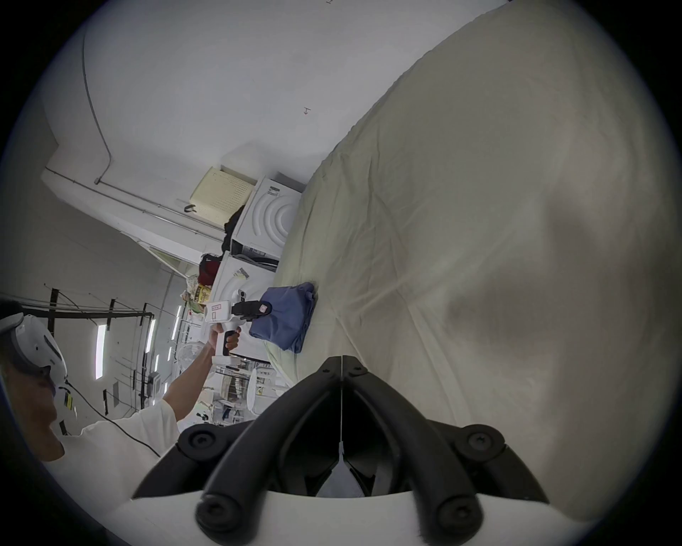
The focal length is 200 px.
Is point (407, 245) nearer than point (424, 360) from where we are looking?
No

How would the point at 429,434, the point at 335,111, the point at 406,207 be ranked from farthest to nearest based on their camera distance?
the point at 335,111 → the point at 406,207 → the point at 429,434

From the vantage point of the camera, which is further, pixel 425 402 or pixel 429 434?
pixel 425 402

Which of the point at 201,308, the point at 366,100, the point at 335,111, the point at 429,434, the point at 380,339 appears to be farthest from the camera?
the point at 201,308

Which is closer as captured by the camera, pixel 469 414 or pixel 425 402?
pixel 469 414

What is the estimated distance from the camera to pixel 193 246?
1760 mm

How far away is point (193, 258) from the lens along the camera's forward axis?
78.80 inches

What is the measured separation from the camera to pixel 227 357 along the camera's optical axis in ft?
1.610

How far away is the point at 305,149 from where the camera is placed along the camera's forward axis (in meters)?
1.184

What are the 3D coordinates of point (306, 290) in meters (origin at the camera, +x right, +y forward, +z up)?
(-0.086, 0.489, -0.042)

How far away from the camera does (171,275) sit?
5.674m

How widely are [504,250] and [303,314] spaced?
16.10 inches

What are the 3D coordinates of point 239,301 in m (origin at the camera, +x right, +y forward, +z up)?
(-0.303, 0.552, -0.085)

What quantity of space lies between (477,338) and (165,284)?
8460 mm

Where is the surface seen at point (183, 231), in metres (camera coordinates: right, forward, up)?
(-1.699, 1.710, 0.453)

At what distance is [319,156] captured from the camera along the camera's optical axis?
4.024 ft

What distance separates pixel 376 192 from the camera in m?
0.371

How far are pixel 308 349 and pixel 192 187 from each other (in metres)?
2.401

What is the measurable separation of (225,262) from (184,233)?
1.212 m

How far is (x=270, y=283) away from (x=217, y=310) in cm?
70.7

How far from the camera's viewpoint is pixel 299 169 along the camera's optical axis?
1377 millimetres

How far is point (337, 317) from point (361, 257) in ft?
0.370

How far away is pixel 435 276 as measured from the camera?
0.197 m
